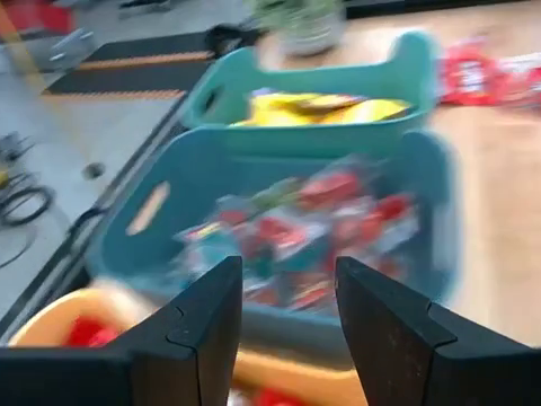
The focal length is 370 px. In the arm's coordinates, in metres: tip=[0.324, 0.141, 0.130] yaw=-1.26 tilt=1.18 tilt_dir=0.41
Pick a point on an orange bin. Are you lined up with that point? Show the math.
Orange bin: pixel (324, 387)
Going straight down, the gripper lands at: (331, 381)
Gap right in the image ~ -0.005 m
Gap up in the image ~ 0.002 m
Image right, in the arm's axes = (cos(yaw), sin(yaw)) = (cos(-1.26), sin(-1.26)) = (0.306, -0.952)
Image up, in the arm's axes = (-sin(yaw), cos(yaw)) = (0.952, 0.306)
Move = gap right * image right + gap up * image up = -0.005 * (0.306, -0.952) + 0.002 * (0.952, 0.306) = (0.000, 0.005) m
Goal = tip + move = (0.324, 0.141) + (0.000, 0.005) = (0.324, 0.146) m
Distance to move = sqrt(0.000**2 + 0.005**2) = 0.005 m
Lined up (within 0.02 m)? 0.005 < 0.02, so yes
